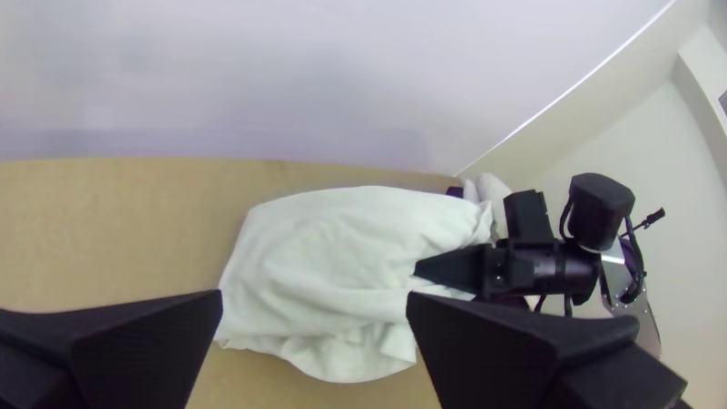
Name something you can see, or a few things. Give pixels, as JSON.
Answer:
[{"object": "shirt", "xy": [335, 260]}]

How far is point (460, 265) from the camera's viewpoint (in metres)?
0.26

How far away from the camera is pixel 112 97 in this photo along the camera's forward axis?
0.35m

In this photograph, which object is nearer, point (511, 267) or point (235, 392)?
point (511, 267)

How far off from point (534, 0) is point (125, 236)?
0.84 m

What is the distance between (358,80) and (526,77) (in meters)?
0.54

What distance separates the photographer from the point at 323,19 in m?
0.42

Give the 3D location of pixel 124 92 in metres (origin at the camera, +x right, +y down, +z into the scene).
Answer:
(-0.360, -0.183, 0.359)

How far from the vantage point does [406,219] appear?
0.848 ft

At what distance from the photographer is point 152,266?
0.31 m

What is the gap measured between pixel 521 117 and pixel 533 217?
87.8cm

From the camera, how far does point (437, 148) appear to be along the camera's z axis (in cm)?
98.3

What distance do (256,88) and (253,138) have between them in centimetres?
14.0

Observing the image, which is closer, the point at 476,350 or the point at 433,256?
the point at 476,350

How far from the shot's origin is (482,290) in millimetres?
245

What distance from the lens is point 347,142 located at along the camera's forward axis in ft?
2.53

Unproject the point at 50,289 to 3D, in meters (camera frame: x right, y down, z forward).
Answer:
(-0.344, 0.093, 0.206)
